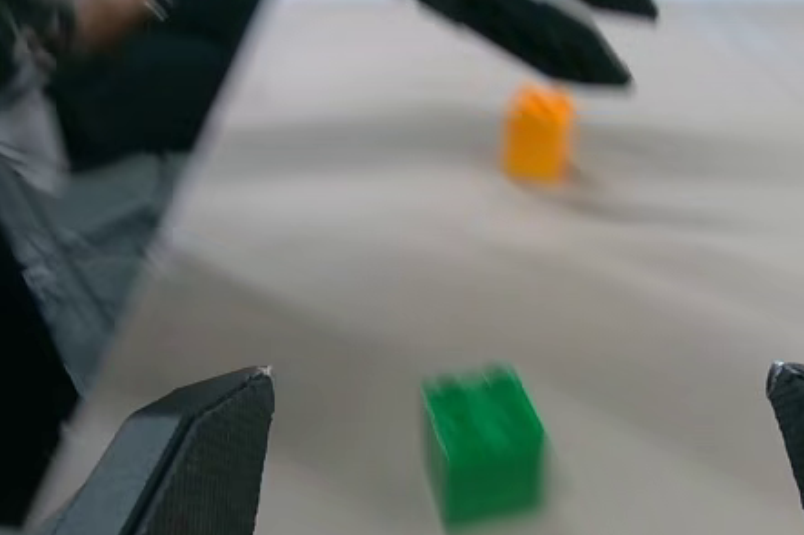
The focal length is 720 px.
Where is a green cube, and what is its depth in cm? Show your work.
Location: (482, 444)
Edges: (468, 374), (503, 517)
Apparent span = sqrt((503 - 468)^2 + (517 - 374)^2) = 147 px
Actual span ≈ 4.6 cm
Distance = focal length * actual span / apparent span = 720 * 4.6 / 147 = 22.5 cm
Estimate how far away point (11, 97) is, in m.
0.33
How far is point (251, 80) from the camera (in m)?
0.51
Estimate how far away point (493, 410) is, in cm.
21.6
